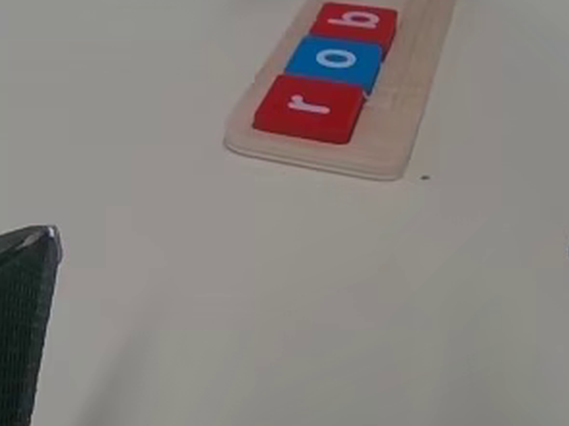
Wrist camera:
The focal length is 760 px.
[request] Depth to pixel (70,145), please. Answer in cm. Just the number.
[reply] 25.9
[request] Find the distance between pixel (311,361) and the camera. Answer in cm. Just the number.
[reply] 18.8
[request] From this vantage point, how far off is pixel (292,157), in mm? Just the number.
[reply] 252
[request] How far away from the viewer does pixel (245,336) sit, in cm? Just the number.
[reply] 19.3
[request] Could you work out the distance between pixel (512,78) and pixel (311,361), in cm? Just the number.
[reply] 16.7
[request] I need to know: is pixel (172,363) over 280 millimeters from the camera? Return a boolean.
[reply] False
